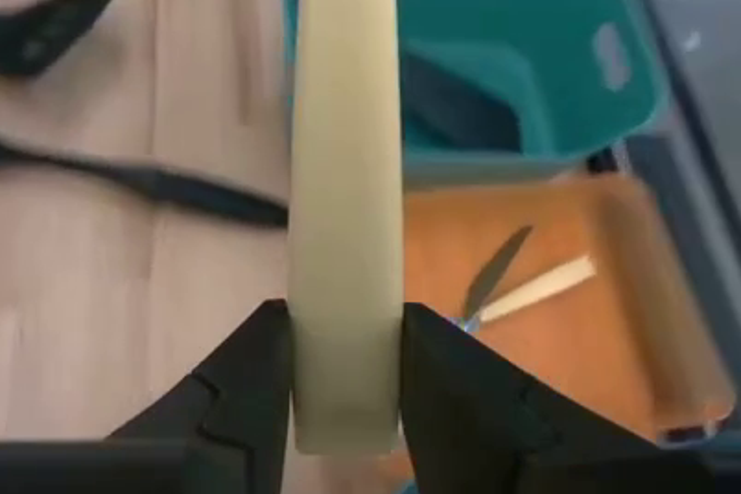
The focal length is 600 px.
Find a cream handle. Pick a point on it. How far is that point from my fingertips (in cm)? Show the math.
Where the fingertips would meet: pixel (355, 327), depth ≈ 10.9 cm
Cream handle: pixel (345, 295), depth ≈ 9.9 cm
Forward = object depth − fingertip depth = 9.9 − 10.9 = -1.0 cm
Right of the fingertips ≈ -0.3 cm
Down from the fingertips ≈ -0.7 cm
Distance = √(forward² + right² + down²) = √((-1.0)² + (-0.3)² + (-0.7)²) = 1.3 cm
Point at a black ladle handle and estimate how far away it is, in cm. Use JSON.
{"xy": [181, 190], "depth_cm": 45.6}
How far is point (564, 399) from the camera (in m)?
0.069
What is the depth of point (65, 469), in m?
0.034
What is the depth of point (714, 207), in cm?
161.0
